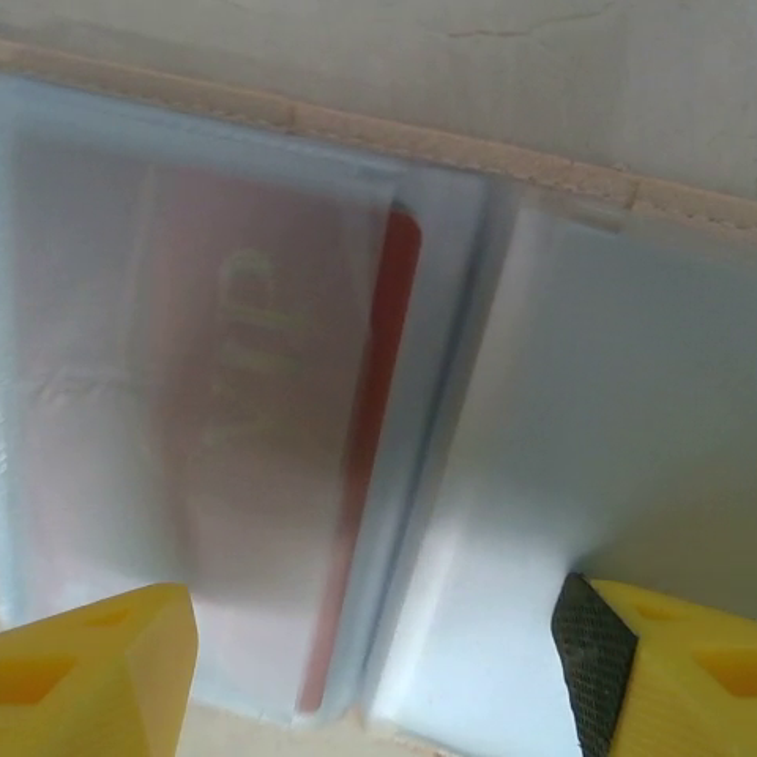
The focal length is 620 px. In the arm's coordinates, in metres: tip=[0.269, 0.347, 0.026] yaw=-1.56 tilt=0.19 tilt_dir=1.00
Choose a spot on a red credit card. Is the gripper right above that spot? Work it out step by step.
Red credit card: pixel (365, 421)
Spot straight below the gripper: (384, 592)
Gap right in the image ≈ -0.003 m
Gap up in the image ≈ 0.029 m
Image right, in the arm's axes = (cos(yaw), sin(yaw)) = (cos(-1.56), sin(-1.56)) = (0.011, -1.000)
Image up, in the arm's axes = (-sin(yaw), cos(yaw)) = (1.000, 0.011)
Move = gap right · image right + gap up · image up = -0.003 · (0.011, -1.000) + 0.029 · (1.000, 0.011) = (0.029, 0.003) m
New position = tip + move = (0.269, 0.347) + (0.029, 0.003) = (0.298, 0.350) m
Distance to move = √(0.029² + 0.003²) = 0.029 m
Lined up (within 0.02 m)? 0.029 ≥ 0.02, so no
